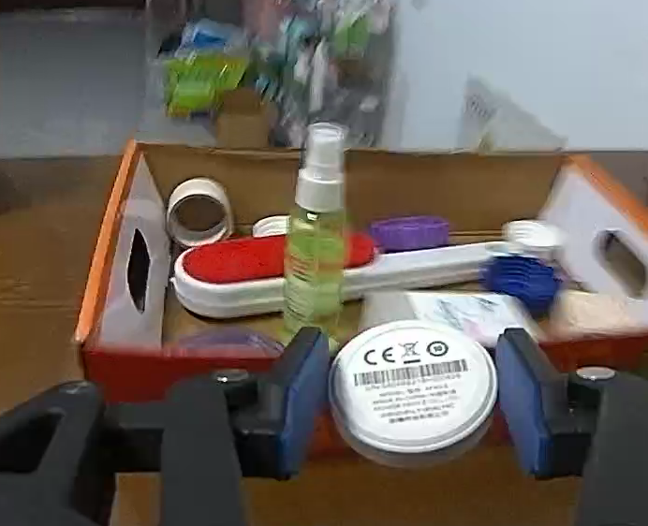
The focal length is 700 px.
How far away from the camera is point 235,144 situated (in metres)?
2.179

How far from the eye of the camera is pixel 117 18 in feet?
14.103

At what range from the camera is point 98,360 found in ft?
0.895

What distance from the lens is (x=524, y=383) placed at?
113 millimetres

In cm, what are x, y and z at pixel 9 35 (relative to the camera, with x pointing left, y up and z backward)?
(194.9, 130.5, -379.9)

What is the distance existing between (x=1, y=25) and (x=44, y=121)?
182.1cm

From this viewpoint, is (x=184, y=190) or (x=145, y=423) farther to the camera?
(x=184, y=190)

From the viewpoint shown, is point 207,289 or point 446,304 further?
point 207,289

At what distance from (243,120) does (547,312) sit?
185.0cm

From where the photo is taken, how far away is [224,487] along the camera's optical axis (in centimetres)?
7.5

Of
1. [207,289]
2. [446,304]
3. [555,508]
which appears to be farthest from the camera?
[207,289]

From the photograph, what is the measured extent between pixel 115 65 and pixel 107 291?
3.400 m

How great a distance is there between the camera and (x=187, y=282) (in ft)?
1.309

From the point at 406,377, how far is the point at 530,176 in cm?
41.5

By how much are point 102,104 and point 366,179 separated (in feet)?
8.822

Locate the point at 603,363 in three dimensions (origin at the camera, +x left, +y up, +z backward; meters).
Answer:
(-0.131, -0.051, -0.314)

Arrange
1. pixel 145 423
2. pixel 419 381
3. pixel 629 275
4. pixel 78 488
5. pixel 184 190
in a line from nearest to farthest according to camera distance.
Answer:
1. pixel 78 488
2. pixel 145 423
3. pixel 419 381
4. pixel 629 275
5. pixel 184 190

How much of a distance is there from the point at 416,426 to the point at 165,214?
0.375 meters

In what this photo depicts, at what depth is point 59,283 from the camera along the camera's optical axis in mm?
431

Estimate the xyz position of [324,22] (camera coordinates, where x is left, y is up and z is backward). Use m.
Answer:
(0.008, 0.717, -2.022)

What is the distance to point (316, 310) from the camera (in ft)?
1.232

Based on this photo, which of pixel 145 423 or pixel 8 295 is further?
pixel 8 295

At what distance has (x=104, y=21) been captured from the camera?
165.44 inches
